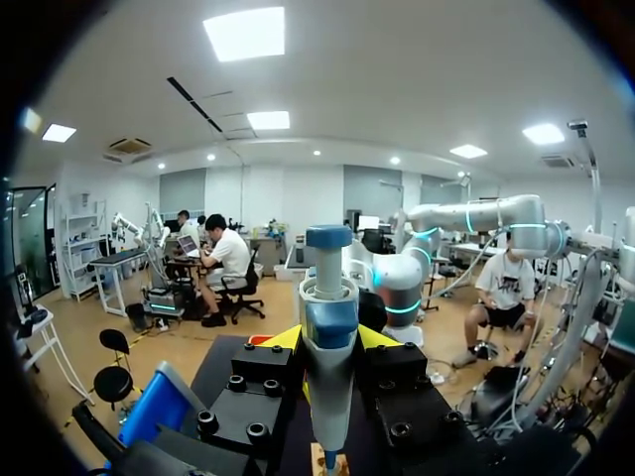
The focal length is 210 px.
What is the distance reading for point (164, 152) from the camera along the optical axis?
2.923 metres

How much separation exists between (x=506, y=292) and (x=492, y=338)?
93.0 cm

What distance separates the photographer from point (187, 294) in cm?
215.2

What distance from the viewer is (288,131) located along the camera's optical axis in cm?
318.7

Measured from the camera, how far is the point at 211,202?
4.898 m

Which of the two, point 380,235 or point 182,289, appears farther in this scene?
point 380,235

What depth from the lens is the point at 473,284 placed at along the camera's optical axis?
3509 mm

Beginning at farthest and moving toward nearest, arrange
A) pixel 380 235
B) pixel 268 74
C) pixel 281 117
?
pixel 380 235 → pixel 281 117 → pixel 268 74

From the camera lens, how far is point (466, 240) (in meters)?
4.088

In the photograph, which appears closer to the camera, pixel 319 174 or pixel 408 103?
pixel 408 103

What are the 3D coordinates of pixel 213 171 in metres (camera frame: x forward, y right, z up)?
(4.775, -3.030, 2.048)

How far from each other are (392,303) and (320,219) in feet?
16.531

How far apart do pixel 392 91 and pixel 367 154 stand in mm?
2388

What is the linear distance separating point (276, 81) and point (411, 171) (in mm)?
4824

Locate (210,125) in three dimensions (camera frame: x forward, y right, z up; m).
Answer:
(2.465, -1.785, 1.876)

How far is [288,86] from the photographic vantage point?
178.7cm

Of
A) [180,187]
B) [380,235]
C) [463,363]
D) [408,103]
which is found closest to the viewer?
[463,363]

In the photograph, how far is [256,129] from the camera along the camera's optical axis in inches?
116.67

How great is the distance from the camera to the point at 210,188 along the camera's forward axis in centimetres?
483.9

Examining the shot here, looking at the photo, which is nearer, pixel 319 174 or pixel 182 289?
pixel 182 289

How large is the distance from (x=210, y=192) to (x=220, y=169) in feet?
2.254

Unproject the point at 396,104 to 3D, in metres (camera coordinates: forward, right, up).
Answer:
(2.115, 0.873, 1.813)

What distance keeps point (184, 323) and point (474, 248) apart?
13.711 feet
